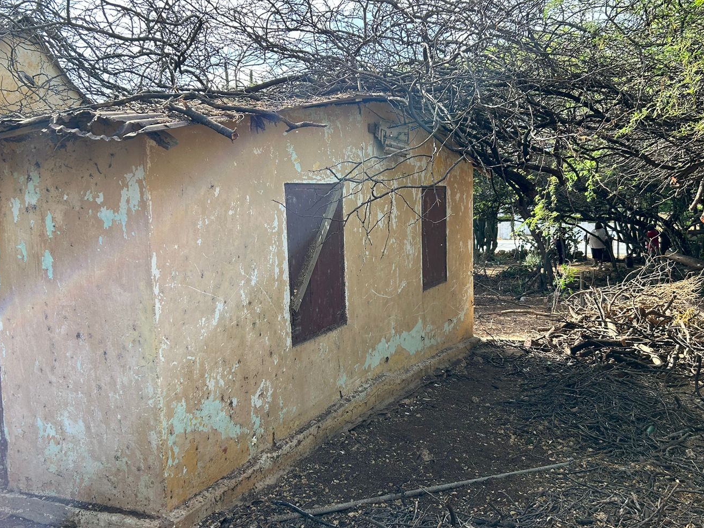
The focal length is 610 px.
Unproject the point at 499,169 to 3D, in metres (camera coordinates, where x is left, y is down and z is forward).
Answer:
(-2.06, -1.32, 8.50)

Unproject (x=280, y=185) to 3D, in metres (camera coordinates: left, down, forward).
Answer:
(0.56, -0.62, 4.75)

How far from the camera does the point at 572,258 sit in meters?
17.8

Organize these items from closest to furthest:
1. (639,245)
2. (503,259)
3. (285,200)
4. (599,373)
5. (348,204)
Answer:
1. (285,200)
2. (348,204)
3. (599,373)
4. (639,245)
5. (503,259)

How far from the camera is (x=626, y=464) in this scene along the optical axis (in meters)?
4.79

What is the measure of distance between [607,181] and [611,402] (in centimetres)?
773

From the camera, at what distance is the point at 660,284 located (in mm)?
7822

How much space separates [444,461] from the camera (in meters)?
5.00

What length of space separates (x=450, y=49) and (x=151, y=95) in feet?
10.8

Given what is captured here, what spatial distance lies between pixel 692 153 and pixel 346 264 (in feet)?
11.6

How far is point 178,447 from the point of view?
12.4 feet

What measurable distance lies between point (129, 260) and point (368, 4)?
3847 millimetres

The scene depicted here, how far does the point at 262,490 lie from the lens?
14.3ft

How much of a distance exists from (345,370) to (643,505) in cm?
270

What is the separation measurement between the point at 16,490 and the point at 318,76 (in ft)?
15.1

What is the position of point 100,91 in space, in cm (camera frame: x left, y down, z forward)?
(285, -195, 680)

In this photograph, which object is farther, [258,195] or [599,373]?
[599,373]

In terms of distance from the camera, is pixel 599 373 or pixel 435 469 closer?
pixel 435 469

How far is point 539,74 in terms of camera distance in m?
6.40

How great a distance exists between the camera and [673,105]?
5.46 m

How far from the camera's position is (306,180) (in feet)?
16.6

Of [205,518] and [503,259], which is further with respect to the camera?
[503,259]

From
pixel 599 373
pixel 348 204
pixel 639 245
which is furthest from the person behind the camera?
pixel 639 245
